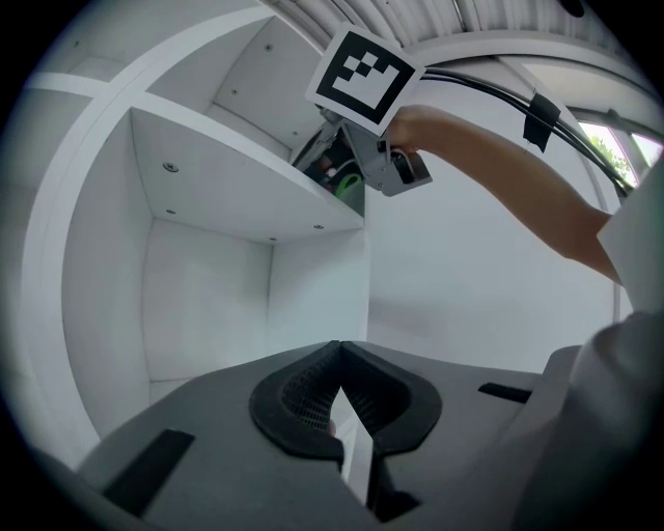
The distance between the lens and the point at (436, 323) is 16.6 in.
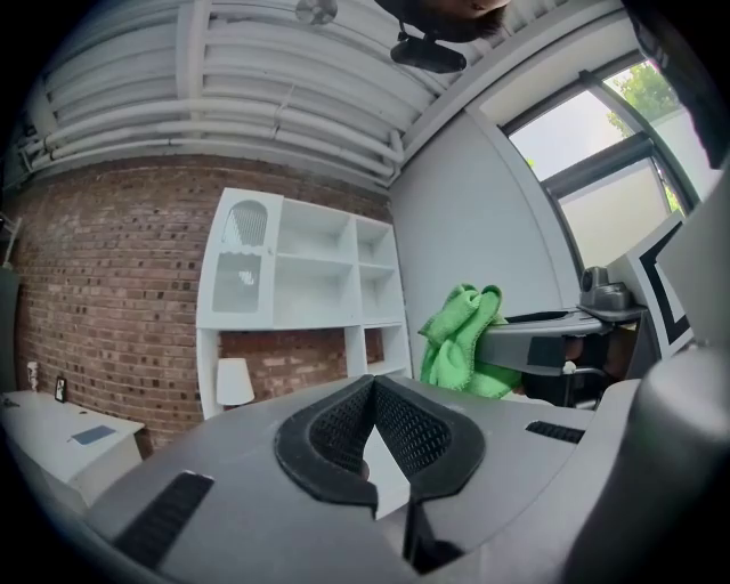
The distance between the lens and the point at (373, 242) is 50.6 in.
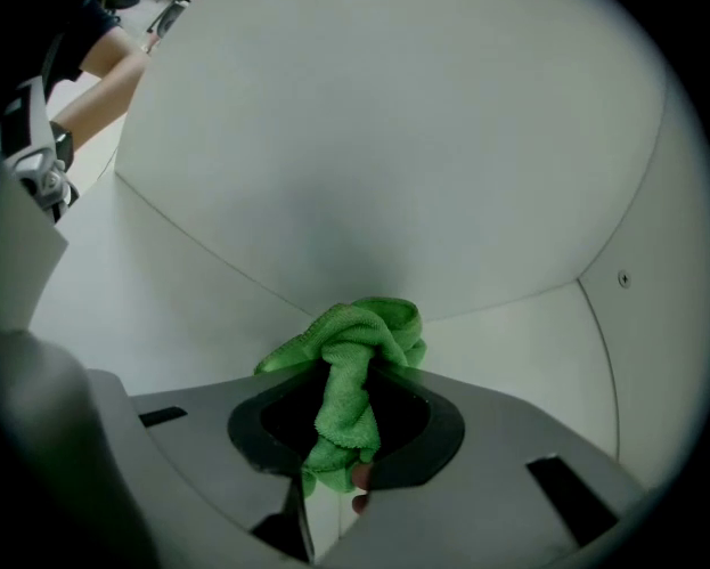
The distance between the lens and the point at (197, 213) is 4.2 in.
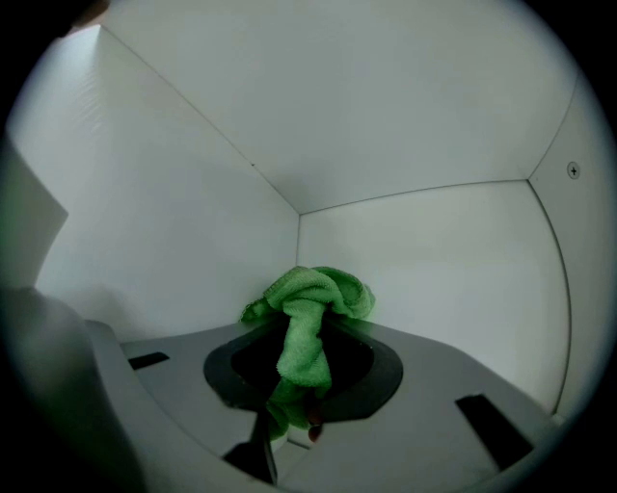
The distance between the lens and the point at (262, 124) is 3.1 in.
